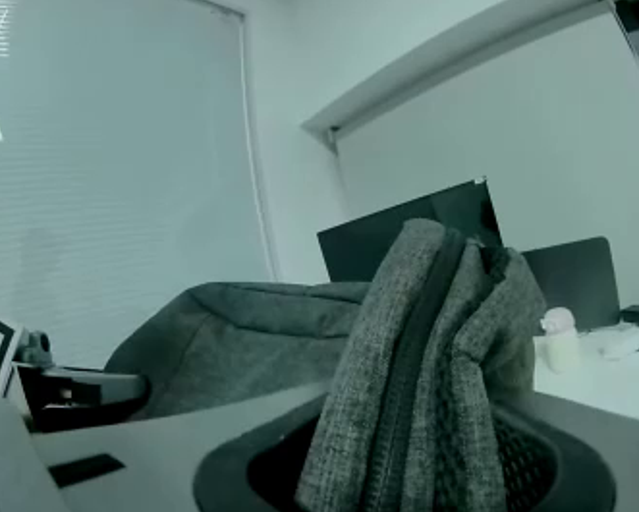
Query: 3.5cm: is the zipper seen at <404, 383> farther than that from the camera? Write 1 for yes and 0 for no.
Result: 1
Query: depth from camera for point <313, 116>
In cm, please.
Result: It's about 127.6cm away.
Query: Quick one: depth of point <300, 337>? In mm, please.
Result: About 269mm.
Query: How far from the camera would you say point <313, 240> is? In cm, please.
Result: That's 128.9cm.
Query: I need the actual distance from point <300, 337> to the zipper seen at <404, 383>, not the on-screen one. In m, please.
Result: Just about 0.198m.
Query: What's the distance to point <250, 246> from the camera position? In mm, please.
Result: The depth is 1149mm.
